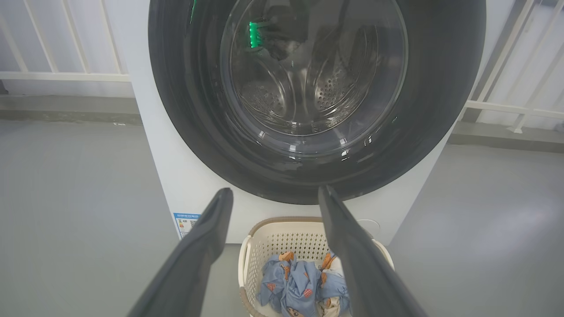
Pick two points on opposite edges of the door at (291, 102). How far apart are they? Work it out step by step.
Physical span: about 47.8 cm
Endpoints: (162, 102), (465, 102)
Span in pixels = 465 - 162 = 303 px
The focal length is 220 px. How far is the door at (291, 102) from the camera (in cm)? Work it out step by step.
Distance from the camera = focal length * physical span / span in pixels = 220 * 47.8 / 303 = 34.7 cm
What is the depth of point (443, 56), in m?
0.301
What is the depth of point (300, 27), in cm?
34.1
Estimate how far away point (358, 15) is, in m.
0.318
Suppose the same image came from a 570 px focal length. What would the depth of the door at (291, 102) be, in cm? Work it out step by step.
Distance from the camera = focal length * physical span / span in pixels = 570 * 47.8 / 303 = 89.9 cm
